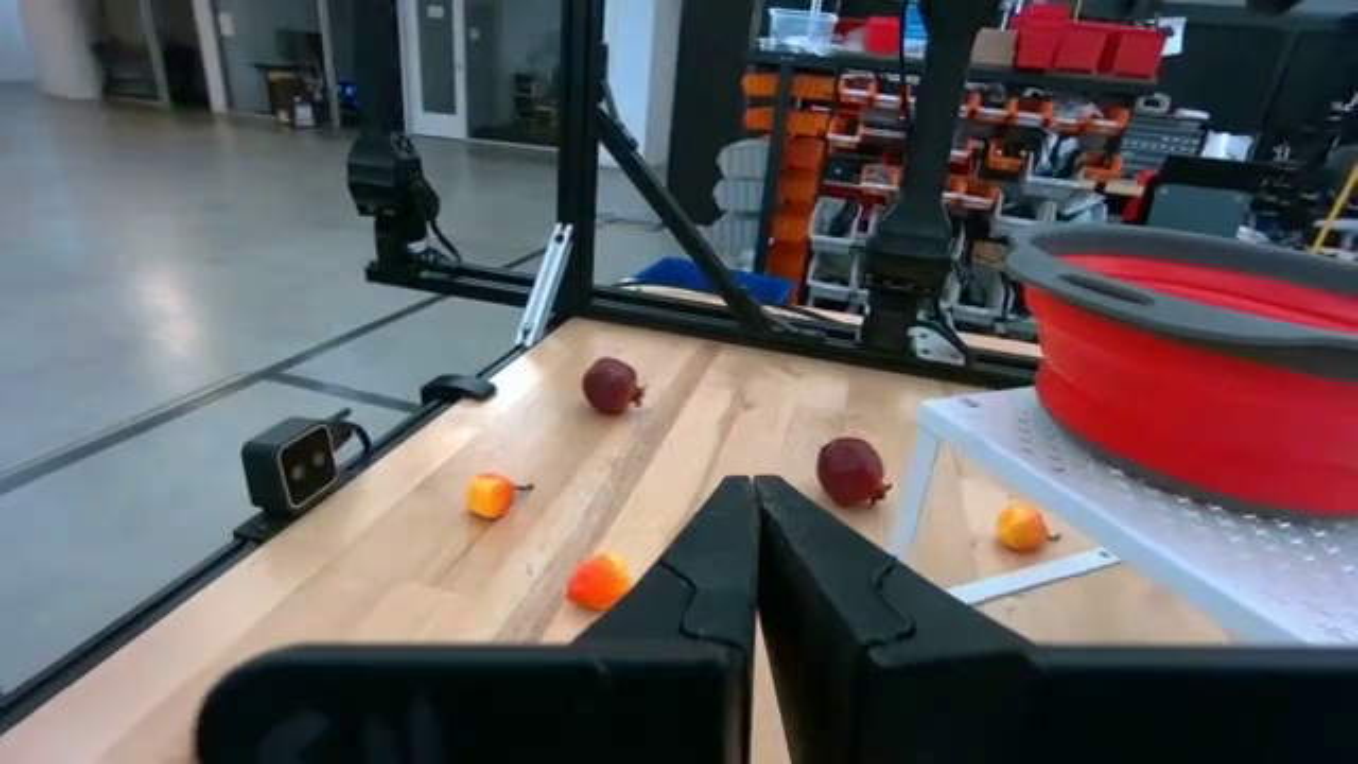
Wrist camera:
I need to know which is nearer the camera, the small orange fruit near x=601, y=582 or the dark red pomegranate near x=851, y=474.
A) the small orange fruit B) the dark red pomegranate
A
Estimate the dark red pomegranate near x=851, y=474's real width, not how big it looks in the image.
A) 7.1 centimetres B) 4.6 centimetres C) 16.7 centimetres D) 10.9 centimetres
B
